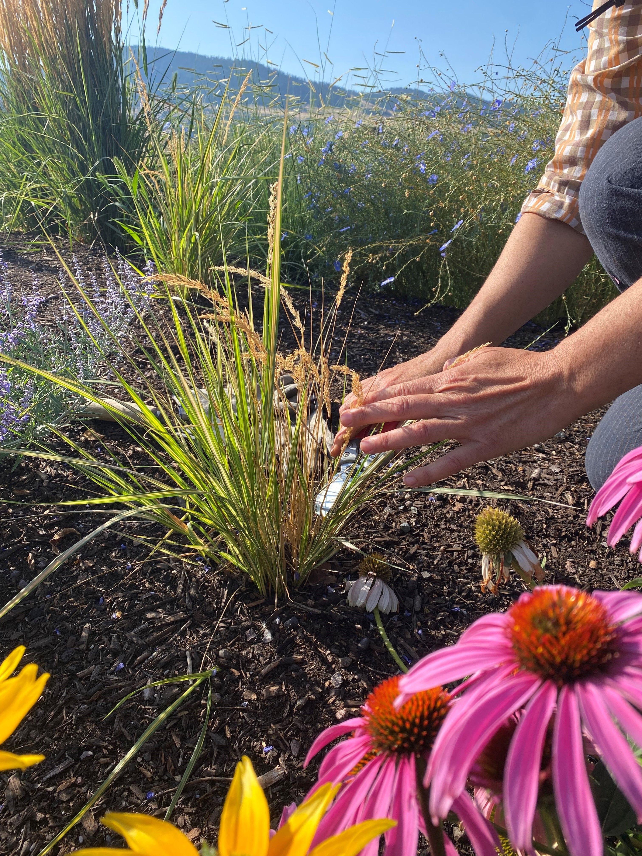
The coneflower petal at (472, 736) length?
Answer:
45 mm
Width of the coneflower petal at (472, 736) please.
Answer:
12 mm
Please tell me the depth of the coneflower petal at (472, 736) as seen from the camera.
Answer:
203 mm
